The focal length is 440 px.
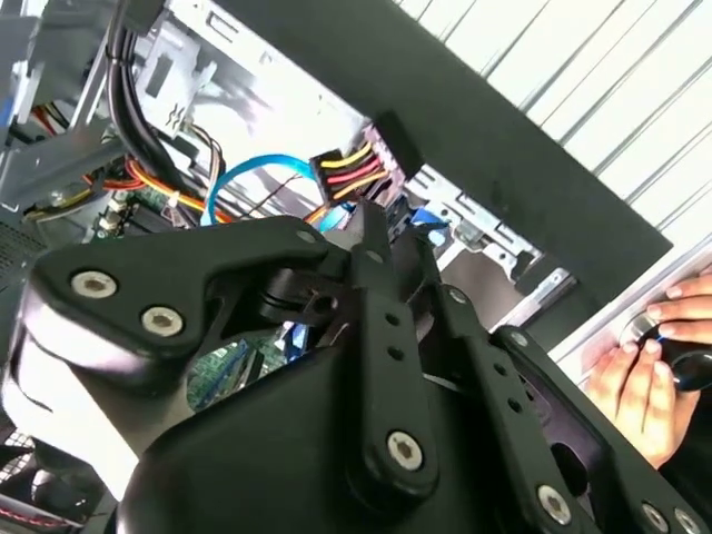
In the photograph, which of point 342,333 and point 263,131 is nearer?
point 342,333

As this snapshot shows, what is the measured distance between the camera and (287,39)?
0.502ft

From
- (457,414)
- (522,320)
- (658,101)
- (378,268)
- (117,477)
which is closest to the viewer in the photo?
(117,477)

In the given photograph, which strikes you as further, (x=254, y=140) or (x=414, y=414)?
(x=254, y=140)

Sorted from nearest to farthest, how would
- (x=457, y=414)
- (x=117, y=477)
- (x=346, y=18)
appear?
(x=117, y=477)
(x=457, y=414)
(x=346, y=18)

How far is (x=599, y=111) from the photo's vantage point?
0.324 meters

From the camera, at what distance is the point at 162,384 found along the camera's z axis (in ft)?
0.224

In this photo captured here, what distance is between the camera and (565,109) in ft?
1.066

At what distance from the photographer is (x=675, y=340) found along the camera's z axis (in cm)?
37.6

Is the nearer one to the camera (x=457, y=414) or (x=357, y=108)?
(x=457, y=414)

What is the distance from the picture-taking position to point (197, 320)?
0.072 metres

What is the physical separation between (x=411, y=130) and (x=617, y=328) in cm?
35.3

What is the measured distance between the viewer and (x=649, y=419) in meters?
0.383

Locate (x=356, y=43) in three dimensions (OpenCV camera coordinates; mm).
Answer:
(1, -77, 152)

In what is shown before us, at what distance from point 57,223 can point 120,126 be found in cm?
20.1

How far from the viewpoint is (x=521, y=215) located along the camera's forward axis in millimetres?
179

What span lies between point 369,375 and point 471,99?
0.122m

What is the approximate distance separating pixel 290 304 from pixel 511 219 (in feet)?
0.365

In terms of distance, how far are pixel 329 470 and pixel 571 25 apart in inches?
13.35

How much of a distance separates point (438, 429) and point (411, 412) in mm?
13

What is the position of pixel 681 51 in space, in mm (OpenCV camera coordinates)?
(225, -147, 301)

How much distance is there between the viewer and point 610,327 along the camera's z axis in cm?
41.2

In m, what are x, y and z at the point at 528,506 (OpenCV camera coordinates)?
(0.026, 0.036, 0.065)
